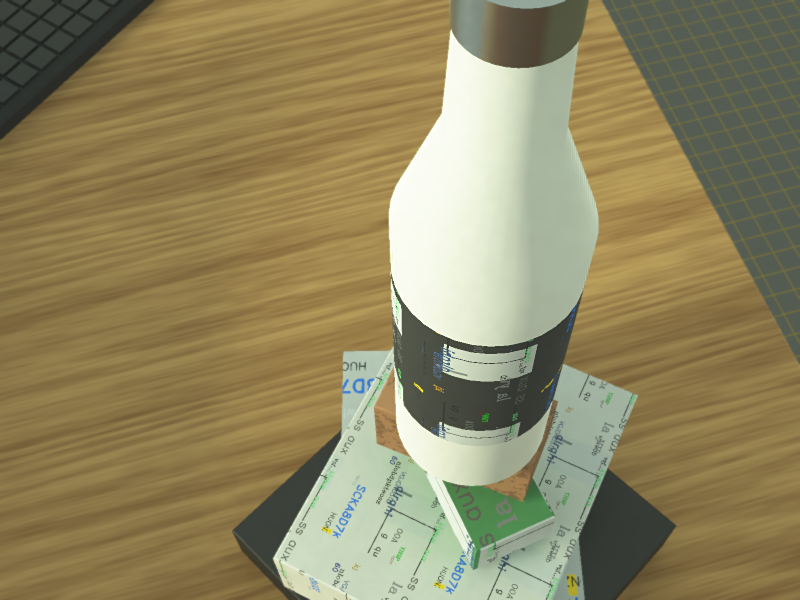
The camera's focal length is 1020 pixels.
- camera to the bottle located at column 491, row 243 distance pls
- Around 26.4cm
- Could you figure out which of point column 91, row 64 and point column 320, row 538 is farther away?
- Point column 91, row 64
- How far does the camera sit from point column 410, row 229?
- Around 27.8cm
- Quick one: depth of point column 546, row 204?
- Around 26.0cm
